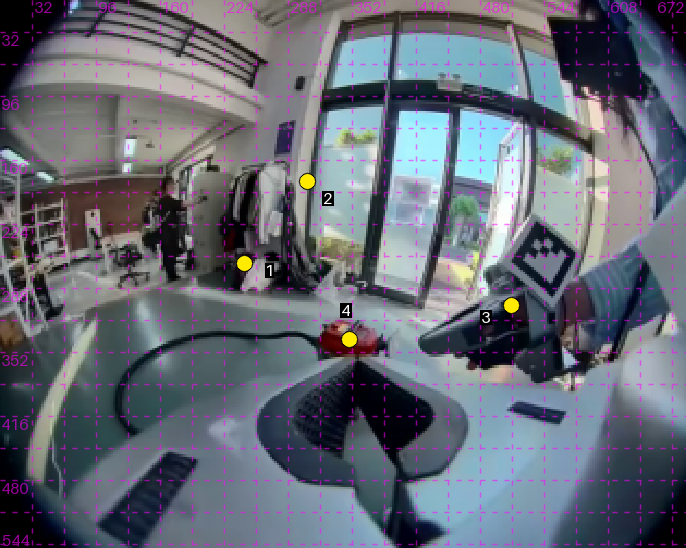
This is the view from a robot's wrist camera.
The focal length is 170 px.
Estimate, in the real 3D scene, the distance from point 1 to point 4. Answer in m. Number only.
1.70
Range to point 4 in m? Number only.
0.76
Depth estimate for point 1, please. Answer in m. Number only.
1.89
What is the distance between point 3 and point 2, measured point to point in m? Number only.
2.52
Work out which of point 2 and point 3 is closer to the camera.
point 3
